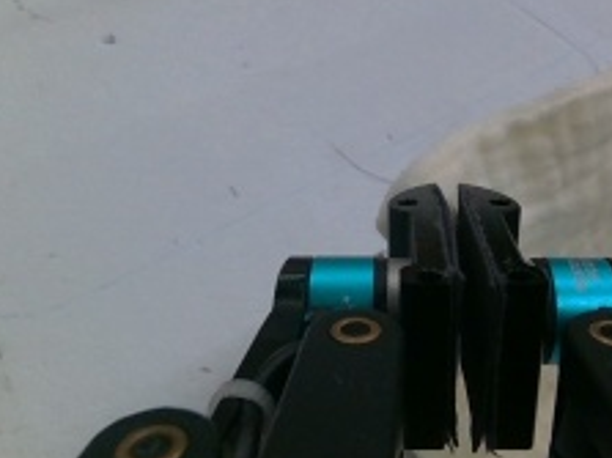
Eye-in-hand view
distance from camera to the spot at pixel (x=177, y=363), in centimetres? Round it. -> 17 cm.
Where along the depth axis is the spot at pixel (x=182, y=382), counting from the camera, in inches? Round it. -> 7 in.
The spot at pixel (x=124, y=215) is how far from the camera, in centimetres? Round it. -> 21 cm.
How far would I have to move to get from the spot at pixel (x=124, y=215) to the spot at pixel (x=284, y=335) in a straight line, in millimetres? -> 139 mm.
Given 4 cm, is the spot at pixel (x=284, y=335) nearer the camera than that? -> No.
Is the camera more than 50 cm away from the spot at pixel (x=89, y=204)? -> No.
